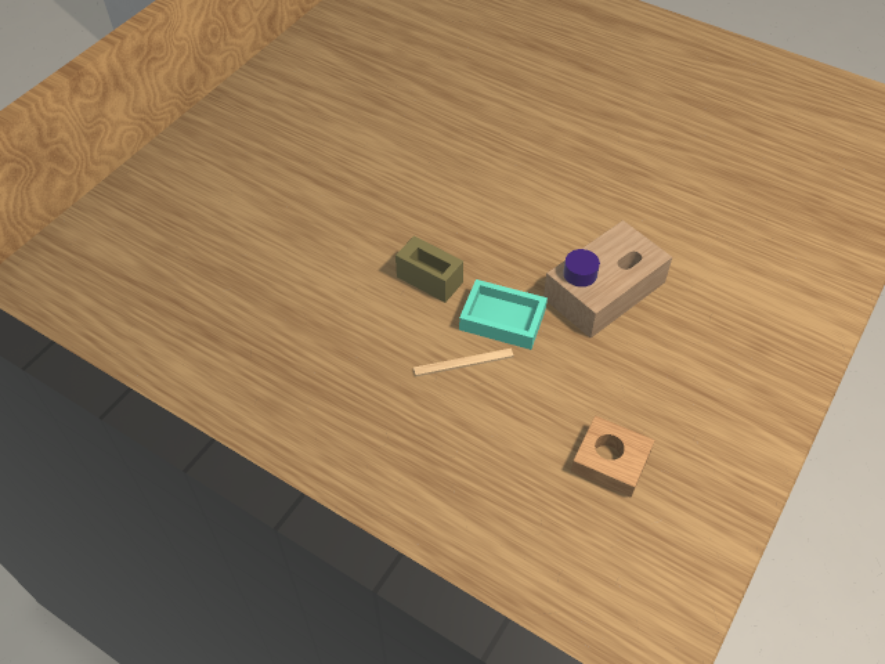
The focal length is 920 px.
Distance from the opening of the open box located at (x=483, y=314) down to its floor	15 millimeters
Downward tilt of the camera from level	53°
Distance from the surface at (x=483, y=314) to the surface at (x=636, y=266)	169 millimeters
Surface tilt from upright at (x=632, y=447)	90°
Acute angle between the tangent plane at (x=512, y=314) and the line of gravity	90°
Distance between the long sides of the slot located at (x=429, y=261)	17 millimeters
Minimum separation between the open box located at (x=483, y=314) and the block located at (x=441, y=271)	18 millimeters
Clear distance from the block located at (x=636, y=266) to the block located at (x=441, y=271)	89 millimeters
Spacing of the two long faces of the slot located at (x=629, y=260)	16 millimeters
